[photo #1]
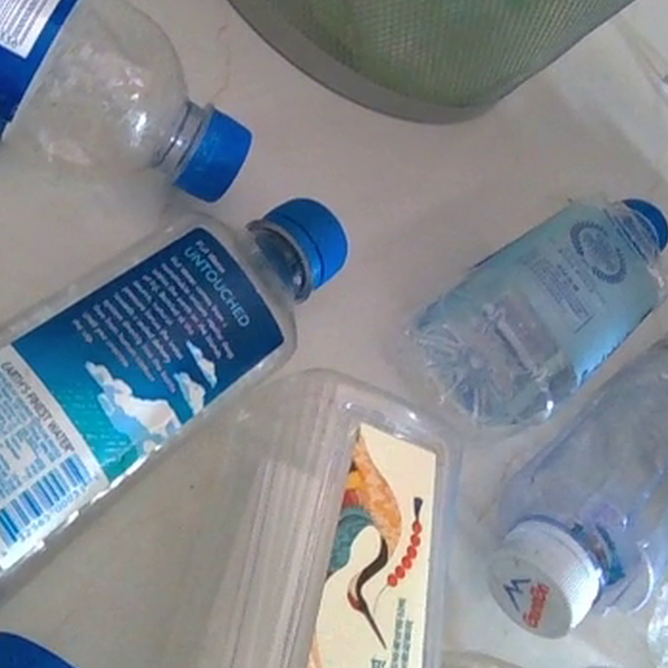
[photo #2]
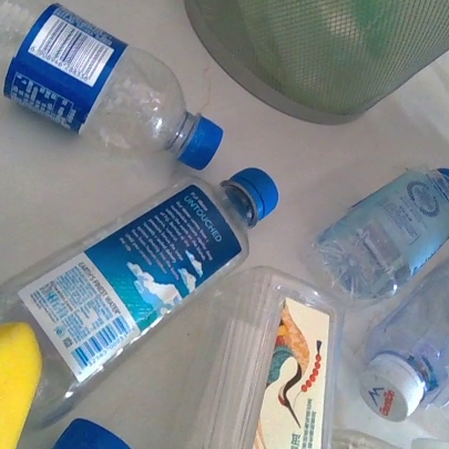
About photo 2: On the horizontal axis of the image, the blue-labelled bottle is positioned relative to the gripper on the right.
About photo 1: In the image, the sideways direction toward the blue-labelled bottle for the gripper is right.
